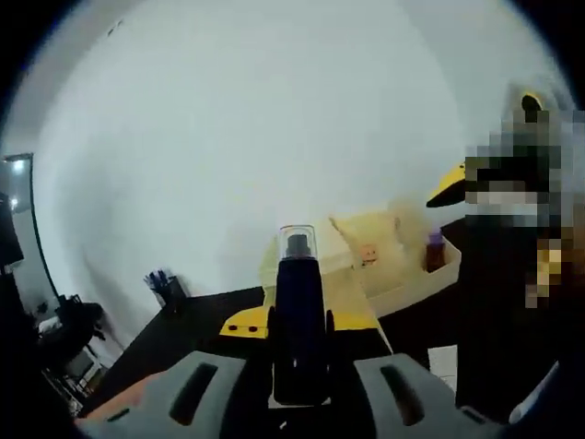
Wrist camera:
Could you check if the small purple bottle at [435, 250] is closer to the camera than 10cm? no
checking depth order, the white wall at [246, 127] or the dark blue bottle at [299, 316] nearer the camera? the dark blue bottle
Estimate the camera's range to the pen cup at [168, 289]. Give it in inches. roughly 18.2in
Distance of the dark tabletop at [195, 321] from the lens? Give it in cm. roughly 40.8cm
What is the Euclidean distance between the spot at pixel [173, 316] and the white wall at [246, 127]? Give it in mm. roughly 563mm
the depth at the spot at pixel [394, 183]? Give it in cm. roughly 46.2cm
